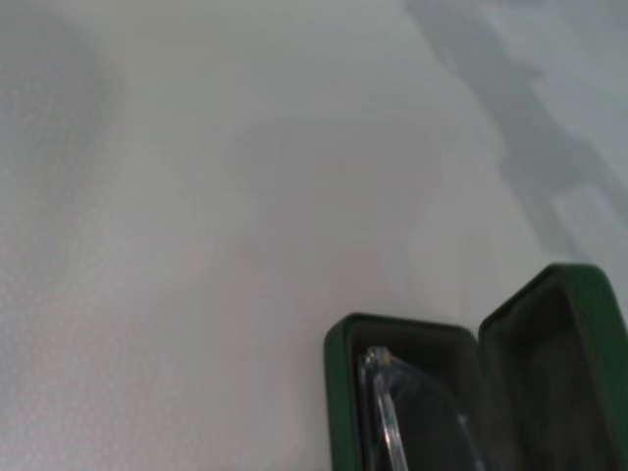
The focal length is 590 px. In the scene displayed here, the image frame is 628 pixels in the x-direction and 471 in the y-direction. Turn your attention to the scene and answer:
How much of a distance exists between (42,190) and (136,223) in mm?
33

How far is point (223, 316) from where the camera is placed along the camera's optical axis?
215 millimetres

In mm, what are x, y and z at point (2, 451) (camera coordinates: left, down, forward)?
(86, 58, 162)

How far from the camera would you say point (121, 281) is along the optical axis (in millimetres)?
204

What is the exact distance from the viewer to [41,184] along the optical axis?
0.207 meters

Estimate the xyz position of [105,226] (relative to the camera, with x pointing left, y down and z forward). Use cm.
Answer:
(7.6, -0.4, 21.1)

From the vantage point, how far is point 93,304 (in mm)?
195

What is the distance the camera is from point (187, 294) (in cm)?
21.3

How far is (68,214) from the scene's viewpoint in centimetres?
20.6

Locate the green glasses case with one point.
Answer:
(340, 393)

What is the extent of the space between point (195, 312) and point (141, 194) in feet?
0.164

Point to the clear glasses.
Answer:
(382, 393)

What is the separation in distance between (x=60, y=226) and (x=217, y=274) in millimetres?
56

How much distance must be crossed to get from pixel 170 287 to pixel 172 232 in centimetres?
2.3

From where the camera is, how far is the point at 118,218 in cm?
21.5

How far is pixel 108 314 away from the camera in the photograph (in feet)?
0.640
